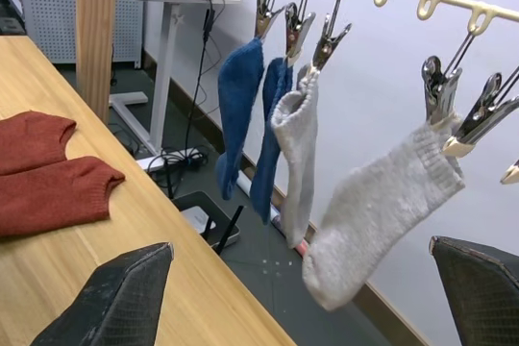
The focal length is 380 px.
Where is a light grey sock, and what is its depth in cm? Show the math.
Pixel: (389, 194)
Edge pixels: (305, 282), (442, 144)
Span in pixels = sqrt((442 - 305)^2 + (282 - 144)^2) = 194 px
True span ≈ 15.5 cm
Distance = focal length * true span / span in pixels = 380 * 15.5 / 194 = 30.4 cm
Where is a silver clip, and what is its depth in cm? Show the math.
Pixel: (297, 23)
Edge pixels: (287, 24), (311, 24)
Span in pixels = 311 - 287 = 24 px
True span ≈ 2.1 cm
Distance = focal length * true span / span in pixels = 380 * 2.1 / 24 = 33.2 cm
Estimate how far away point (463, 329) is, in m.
0.089
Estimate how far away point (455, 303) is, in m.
0.093
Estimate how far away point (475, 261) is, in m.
0.084
